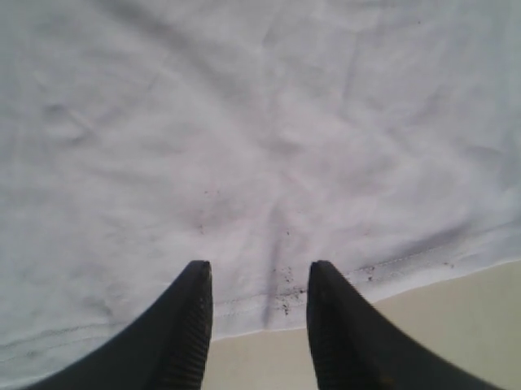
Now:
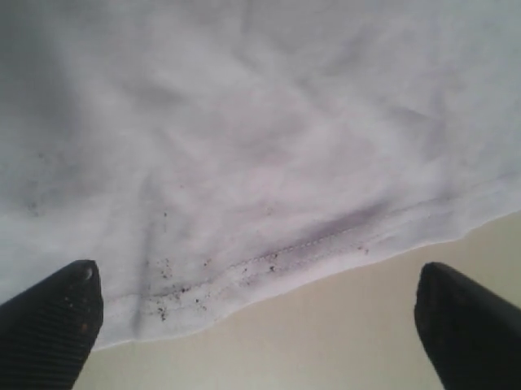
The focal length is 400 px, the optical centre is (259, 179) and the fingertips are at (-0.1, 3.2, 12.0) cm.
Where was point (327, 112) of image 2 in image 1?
[412, 153]
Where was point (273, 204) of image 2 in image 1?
[370, 226]
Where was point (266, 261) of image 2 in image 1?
[365, 272]
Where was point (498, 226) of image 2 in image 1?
out of view
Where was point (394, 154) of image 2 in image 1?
[471, 185]
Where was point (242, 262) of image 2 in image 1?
[345, 273]
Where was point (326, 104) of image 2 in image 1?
[411, 147]
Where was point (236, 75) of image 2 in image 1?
[339, 128]
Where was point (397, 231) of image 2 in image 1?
[479, 249]
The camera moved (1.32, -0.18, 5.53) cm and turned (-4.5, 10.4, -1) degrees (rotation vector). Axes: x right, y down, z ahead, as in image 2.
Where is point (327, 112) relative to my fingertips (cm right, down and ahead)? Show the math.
Match in image 1: (412, 153)
Lens distortion: small
Without the rotation = (412, 153) rotated by (4.5, -10.4, 1) degrees = (335, 125)
Disparity in y = 125 − 112 = 13 px
Pixels from centre = 125 − 179 = -54 px
Depth = (focal length × move down − pixels from centre × move ahead) ÷ disparity = (400 × (-0.18) − (-54) × 5.53) ÷ 13 = (-72 − (-298.62)) ÷ 13 = 226.62 ÷ 13 = 17.4 cm
Right of the camera = (x − centre x) × depth ÷ focal length = (327 − 259) × 17.4 ÷ 400 = 3.0 cm
Down from the camera = (y − centre y) × depth ÷ focal length = (112 − 179) × 17.4 ÷ 400 = -2.9 cm
From the fingertips = (right, down, depth) − fingertips = (3.0, -2.9, 17.4) − (-0.1, 3.2, 12.0) = (3.1, -6.1, 5.4) cm
Between the fingers? no
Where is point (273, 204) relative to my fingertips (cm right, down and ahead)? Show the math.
Match in image 1: (370, 226)
Lens distortion: small, but the parallax is too slight for a reliable depth
Depth by eye ≈ 17.4 cm
Right of the camera = (x − centre x) × depth ÷ focal length = (273 − 259) × 17.4 ÷ 400 = 0.6 cm
Down from the camera = (y − centre y) × depth ÷ focal length = (204 − 179) × 17.4 ÷ 400 = 1.1 cm
From the fingertips = (right, down, depth) − fingertips = (0.6, 1.1, 17.4) − (-0.1, 3.2, 12.0) = (0.7, -2.1, 5.4) cm
Between the fingers? no
